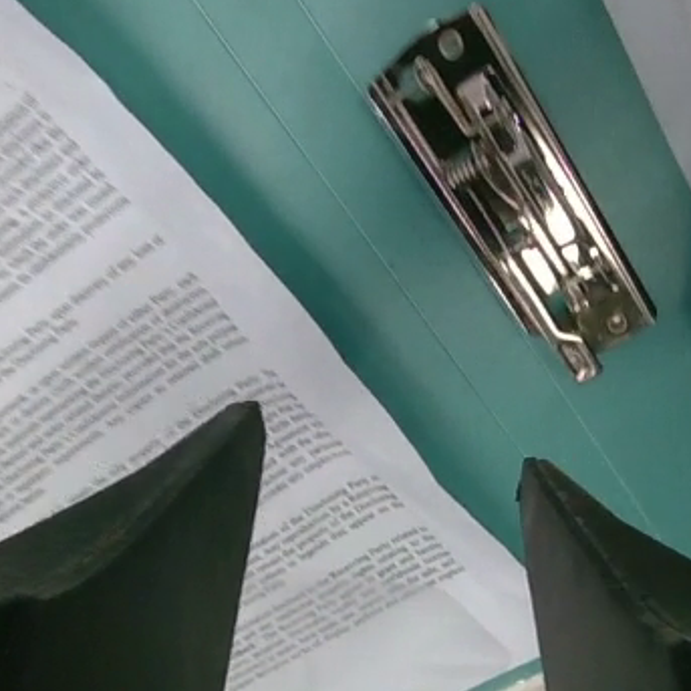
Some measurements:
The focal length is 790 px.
Looking at the image, does the metal clip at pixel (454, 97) sit to the right of the end effector? Return a boolean.
True

What's the distance from my viewpoint to the metal clip in mm? Number only.
194

